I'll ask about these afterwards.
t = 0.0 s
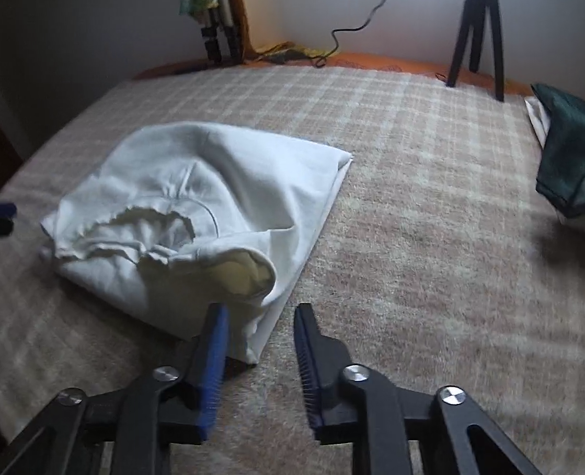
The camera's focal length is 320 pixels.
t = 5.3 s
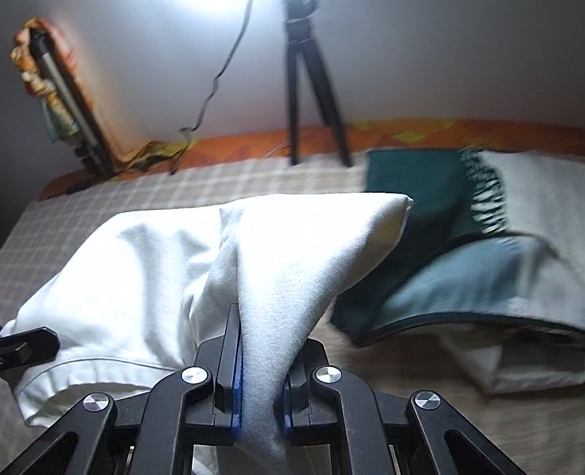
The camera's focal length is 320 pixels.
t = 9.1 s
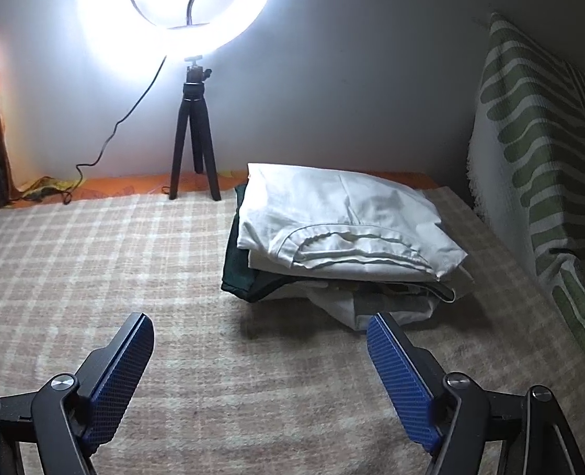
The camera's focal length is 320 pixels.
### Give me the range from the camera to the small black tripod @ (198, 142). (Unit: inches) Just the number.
19.1

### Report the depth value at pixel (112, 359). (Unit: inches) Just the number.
3.1

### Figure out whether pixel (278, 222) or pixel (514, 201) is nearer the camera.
pixel (278, 222)

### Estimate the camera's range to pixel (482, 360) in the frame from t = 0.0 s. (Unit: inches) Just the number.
6.3

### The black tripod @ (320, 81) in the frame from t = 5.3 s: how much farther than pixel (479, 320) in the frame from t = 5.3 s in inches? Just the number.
5.5

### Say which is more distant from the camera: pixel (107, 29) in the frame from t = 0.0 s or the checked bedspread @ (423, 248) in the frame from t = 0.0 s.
pixel (107, 29) in the frame from t = 0.0 s

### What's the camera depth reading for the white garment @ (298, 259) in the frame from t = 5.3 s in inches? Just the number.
4.1

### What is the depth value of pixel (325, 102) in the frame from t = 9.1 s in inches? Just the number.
20.7

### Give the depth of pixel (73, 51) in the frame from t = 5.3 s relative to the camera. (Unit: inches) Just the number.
14.3

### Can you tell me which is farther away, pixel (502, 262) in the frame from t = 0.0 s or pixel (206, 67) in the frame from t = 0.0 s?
pixel (206, 67) in the frame from t = 0.0 s

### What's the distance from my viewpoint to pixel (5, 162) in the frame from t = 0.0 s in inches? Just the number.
44.4

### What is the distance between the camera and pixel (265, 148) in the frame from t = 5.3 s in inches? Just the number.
17.6

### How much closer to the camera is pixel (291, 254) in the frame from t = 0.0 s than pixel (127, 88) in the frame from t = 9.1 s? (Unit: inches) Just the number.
8.3

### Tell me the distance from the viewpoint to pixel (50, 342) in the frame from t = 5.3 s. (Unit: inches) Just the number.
5.3

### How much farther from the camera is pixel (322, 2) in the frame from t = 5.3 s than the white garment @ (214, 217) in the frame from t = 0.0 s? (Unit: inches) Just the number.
3.5

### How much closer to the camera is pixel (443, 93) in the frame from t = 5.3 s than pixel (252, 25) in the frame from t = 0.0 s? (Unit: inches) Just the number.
2.7

